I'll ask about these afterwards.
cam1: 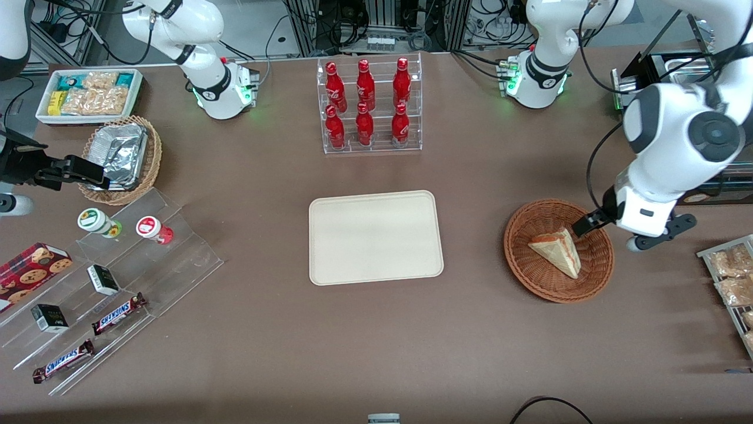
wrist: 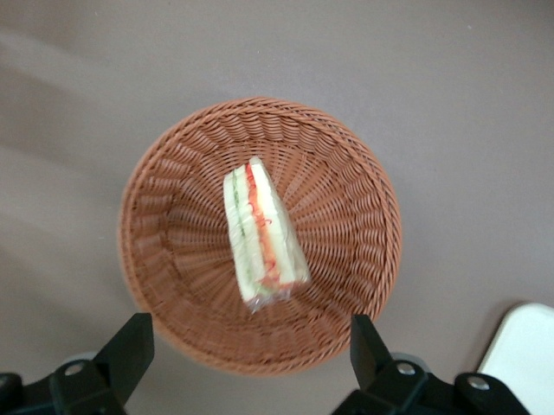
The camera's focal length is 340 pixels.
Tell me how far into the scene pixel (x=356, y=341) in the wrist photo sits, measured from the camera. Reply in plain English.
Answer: The distance from the camera to pixel (x=356, y=341) in the wrist photo is 136 millimeters.
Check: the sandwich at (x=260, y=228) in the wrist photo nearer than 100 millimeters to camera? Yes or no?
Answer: no
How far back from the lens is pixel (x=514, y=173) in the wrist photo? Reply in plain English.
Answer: The photo places pixel (x=514, y=173) in the wrist photo at a depth of 386 millimeters.
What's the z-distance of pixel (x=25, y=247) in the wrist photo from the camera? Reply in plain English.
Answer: Judging by eye, pixel (x=25, y=247) in the wrist photo is 407 millimeters from the camera.
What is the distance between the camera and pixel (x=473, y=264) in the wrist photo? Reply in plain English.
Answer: Looking through the camera, pixel (x=473, y=264) in the wrist photo is about 400 millimeters away.
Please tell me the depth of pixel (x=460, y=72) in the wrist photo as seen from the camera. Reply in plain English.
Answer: The depth at pixel (x=460, y=72) in the wrist photo is 373 millimeters.
